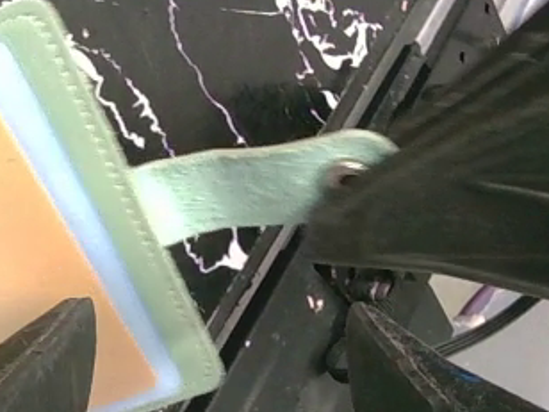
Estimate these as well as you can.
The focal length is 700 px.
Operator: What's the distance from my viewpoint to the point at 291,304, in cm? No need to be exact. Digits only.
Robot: 29
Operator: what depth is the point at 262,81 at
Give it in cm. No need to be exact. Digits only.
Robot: 27
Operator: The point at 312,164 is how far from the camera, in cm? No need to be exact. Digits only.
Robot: 15
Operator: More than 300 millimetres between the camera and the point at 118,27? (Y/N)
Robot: N
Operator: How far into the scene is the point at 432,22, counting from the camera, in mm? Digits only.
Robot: 361
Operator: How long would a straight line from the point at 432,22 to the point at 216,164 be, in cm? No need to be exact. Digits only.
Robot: 24
